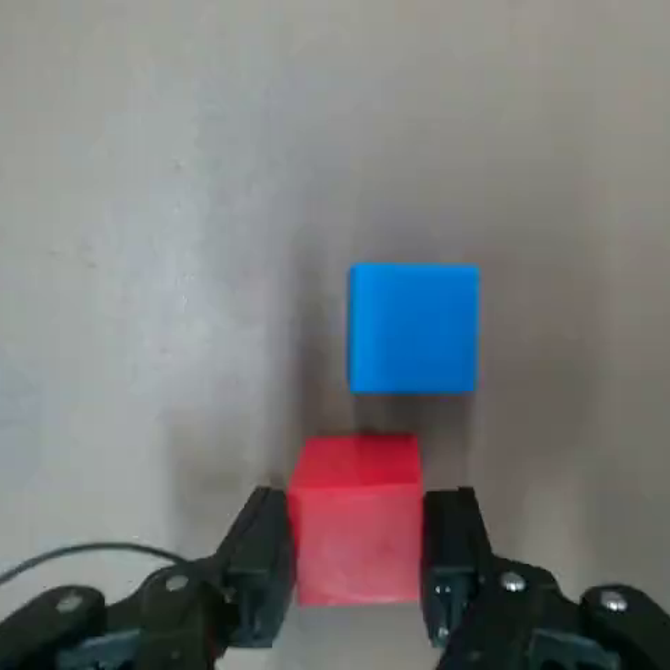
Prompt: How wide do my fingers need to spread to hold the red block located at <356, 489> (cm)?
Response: 3.2

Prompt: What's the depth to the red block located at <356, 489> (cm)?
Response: 13.1

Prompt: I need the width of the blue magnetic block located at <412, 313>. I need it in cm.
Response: 3.4

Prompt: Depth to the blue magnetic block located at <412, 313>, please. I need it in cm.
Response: 14.5

